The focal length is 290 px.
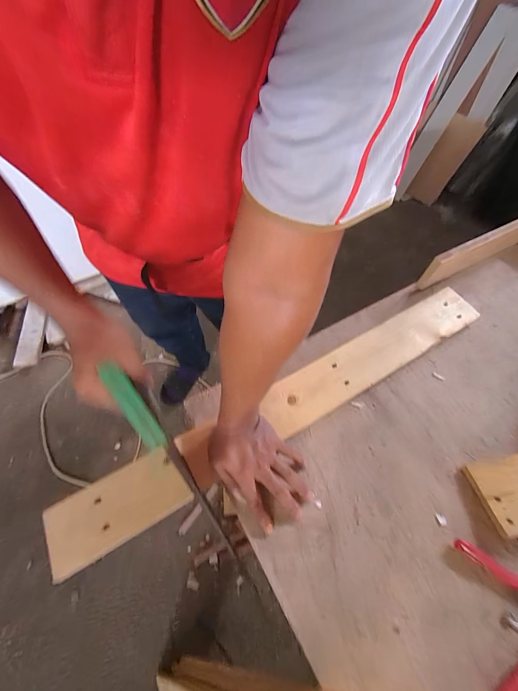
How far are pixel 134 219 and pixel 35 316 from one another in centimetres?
147.4

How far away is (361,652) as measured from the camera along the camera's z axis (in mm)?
355

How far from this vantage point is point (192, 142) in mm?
218

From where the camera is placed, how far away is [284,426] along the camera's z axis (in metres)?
0.484

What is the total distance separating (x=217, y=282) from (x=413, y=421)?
1.402 feet

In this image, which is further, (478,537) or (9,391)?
(9,391)

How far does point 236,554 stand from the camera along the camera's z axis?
40.85 inches

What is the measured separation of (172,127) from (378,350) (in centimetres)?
49.4

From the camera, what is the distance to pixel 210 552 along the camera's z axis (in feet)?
3.413

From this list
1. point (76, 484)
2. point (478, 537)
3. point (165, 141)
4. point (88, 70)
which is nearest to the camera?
point (88, 70)

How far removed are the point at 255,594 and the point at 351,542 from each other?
0.800 m

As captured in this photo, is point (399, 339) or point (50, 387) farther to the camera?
point (50, 387)

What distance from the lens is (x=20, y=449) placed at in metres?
1.191

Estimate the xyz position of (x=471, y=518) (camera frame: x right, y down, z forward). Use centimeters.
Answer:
(31.3, 25.6, 43.0)

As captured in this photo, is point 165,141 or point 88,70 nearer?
point 88,70

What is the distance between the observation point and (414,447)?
487 millimetres

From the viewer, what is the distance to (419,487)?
456 millimetres

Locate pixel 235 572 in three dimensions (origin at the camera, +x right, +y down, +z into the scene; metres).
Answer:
(-0.082, 0.786, 1.009)

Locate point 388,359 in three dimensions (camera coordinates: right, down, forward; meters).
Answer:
(0.245, 0.026, 0.555)

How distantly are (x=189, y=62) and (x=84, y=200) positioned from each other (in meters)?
0.194

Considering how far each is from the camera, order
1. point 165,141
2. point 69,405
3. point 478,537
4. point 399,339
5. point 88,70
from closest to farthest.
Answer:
1. point 88,70
2. point 165,141
3. point 478,537
4. point 399,339
5. point 69,405

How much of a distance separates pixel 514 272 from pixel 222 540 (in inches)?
48.65

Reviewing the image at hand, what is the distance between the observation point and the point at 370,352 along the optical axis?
22.30 inches
